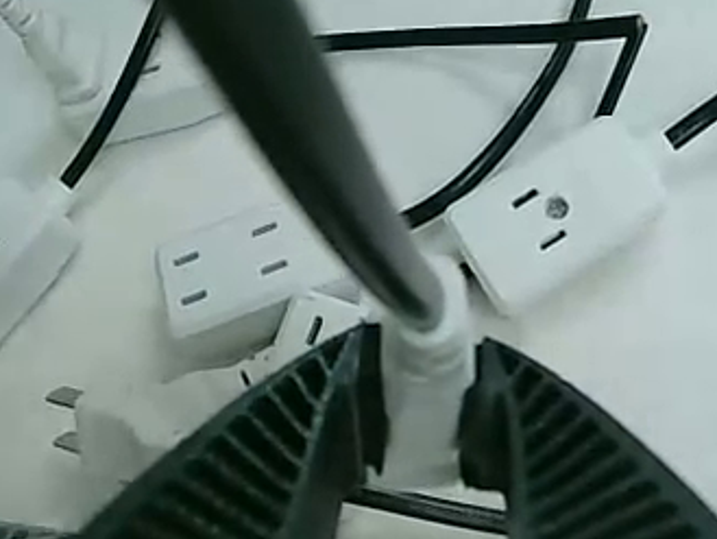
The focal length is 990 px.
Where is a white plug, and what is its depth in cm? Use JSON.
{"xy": [556, 214], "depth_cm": 23.6}
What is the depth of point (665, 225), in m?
0.248
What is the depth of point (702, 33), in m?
0.271
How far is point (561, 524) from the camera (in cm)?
9.7
